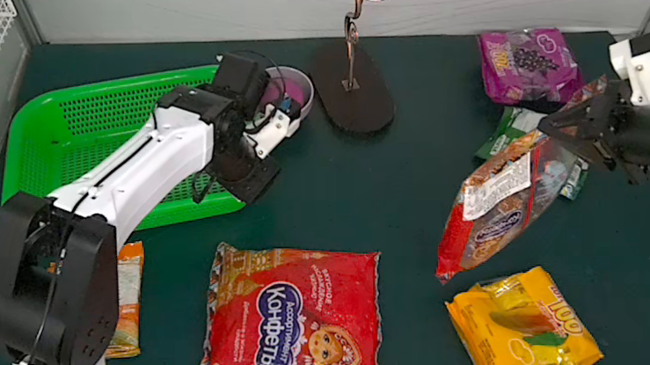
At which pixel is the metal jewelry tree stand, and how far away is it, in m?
(353, 84), 1.145 m
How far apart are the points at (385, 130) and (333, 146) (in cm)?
9.5
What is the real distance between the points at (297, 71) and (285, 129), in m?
0.266
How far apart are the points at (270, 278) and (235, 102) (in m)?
0.311
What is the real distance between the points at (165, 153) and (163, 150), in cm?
0.3
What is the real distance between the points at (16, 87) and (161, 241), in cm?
46.3
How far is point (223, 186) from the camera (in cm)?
84.0
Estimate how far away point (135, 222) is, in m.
0.564
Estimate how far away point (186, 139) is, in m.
0.624
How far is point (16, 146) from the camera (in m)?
0.963
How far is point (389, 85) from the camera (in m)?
1.146
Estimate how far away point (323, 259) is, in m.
0.907
